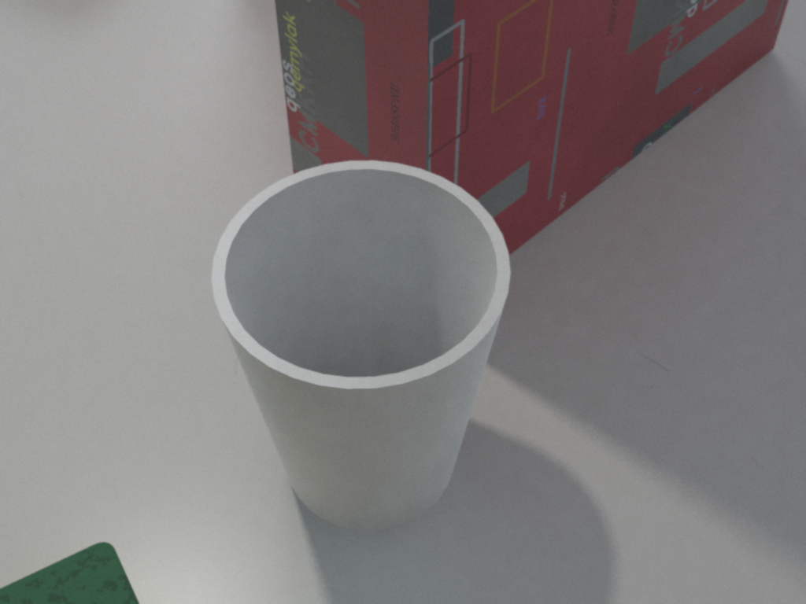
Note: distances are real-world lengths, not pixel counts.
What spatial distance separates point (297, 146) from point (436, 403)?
0.409 ft

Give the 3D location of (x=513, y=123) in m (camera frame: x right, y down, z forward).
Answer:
(0.031, -0.051, 0.334)

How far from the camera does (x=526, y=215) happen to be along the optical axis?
1.231 ft

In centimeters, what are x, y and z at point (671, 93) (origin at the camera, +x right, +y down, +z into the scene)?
(9.1, -7.1, 40.2)

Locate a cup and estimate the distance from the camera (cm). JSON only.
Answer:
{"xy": [364, 311], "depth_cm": 32.6}

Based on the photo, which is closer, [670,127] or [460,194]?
[460,194]

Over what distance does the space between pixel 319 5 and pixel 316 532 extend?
0.14 metres

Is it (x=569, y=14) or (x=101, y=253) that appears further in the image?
(x=101, y=253)

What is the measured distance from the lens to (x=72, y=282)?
0.38m

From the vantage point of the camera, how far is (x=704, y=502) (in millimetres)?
328

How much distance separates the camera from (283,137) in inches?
16.53

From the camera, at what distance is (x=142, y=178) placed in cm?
40.7

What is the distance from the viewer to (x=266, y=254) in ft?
0.97

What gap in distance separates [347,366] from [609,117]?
11.9cm

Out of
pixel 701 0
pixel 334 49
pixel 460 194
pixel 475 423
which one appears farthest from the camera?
pixel 701 0

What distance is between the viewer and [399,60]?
29.4 centimetres

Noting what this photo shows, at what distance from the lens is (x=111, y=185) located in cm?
40.5

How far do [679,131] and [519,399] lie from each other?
0.13m
